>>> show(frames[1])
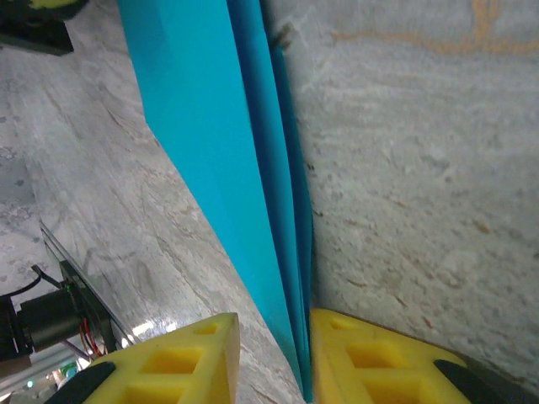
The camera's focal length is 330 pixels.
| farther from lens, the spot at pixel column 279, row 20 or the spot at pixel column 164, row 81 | the spot at pixel column 164, row 81 |
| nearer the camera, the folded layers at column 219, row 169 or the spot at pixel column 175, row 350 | the spot at pixel column 175, row 350 |
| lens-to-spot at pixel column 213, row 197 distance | 123 mm |
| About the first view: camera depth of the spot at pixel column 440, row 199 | 66 mm |
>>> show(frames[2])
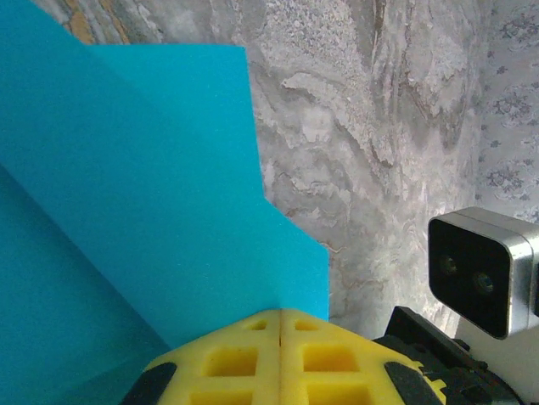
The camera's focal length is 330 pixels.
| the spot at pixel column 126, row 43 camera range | 75 mm |
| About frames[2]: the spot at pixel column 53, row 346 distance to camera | 67 mm |
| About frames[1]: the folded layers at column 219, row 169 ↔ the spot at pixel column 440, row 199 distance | 70 mm |
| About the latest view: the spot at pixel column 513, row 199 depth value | 526 mm |
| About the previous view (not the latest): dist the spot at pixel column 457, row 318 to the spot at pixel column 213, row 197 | 85 mm |
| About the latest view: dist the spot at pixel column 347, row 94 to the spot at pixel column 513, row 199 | 514 mm |
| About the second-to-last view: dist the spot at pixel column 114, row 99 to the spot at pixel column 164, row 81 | 70 mm |
